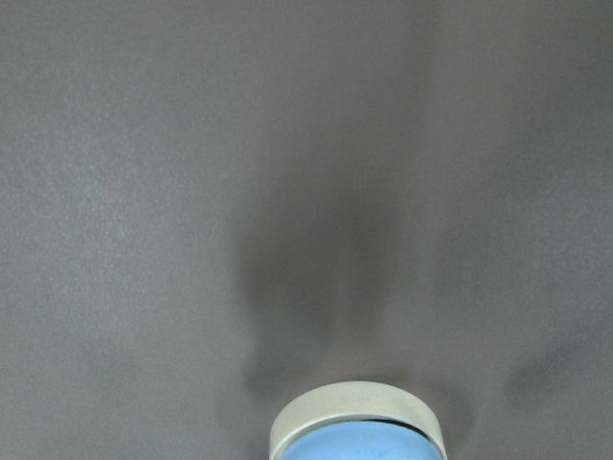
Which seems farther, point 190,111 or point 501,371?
point 501,371

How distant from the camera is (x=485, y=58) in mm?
117

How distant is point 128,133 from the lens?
0.419 feet

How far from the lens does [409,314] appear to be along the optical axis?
0.158 meters

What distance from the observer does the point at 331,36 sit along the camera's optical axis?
0.115 metres

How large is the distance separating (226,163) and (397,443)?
109 mm

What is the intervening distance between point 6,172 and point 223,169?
0.216 ft

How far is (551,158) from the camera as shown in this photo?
13.0cm

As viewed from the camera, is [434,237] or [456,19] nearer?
[456,19]

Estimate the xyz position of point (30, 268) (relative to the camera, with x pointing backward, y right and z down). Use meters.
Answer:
(-0.150, -0.094, 0.013)

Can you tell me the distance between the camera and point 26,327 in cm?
16.3

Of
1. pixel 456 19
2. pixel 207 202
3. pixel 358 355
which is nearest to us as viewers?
pixel 456 19

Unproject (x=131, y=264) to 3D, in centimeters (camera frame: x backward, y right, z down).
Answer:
(-14.9, -5.8, 1.1)

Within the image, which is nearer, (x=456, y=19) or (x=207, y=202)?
(x=456, y=19)

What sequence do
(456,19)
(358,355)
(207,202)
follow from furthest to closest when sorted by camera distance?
(358,355), (207,202), (456,19)

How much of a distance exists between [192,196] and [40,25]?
0.059 metres

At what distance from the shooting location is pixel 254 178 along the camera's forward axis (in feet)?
0.439

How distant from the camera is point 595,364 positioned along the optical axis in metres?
0.169

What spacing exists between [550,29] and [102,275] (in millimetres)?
153

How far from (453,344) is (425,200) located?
0.061m

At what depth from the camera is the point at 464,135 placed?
0.127 m

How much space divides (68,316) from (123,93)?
0.282ft

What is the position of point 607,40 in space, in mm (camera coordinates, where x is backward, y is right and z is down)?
(-115, 78, -50)
